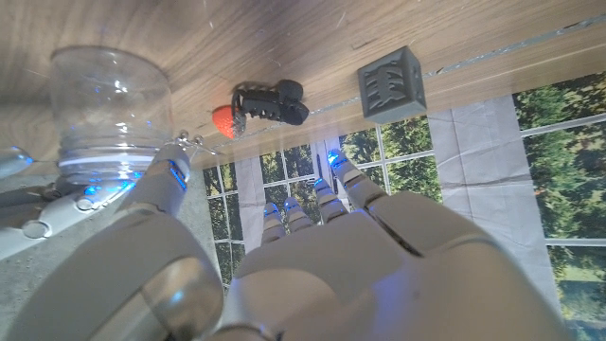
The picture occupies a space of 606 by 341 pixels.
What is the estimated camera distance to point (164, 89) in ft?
0.661

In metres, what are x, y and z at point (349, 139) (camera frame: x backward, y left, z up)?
(-0.607, -0.148, 0.094)

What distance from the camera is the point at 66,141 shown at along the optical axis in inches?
6.60

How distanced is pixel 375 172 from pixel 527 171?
287 millimetres

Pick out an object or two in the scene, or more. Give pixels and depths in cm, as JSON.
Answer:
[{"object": "grey block", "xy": [391, 82], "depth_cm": 21.7}, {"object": "jar", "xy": [114, 104], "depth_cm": 16.7}]

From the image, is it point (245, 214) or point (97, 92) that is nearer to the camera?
point (97, 92)

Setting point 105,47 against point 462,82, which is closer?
point 105,47

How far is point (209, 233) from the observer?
100.4 centimetres

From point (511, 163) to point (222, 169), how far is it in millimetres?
928

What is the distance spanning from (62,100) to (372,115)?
271 mm

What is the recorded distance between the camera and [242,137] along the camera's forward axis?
0.489 meters

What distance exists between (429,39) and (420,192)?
15.32 inches

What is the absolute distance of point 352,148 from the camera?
1.981 feet

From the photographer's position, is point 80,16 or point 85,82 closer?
point 80,16

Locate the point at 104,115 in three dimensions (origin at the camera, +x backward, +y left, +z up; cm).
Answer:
(-16.6, 15.1, 4.3)

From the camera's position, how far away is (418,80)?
0.229 m

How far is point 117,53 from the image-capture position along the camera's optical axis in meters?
0.162

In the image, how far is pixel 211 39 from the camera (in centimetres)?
16.4
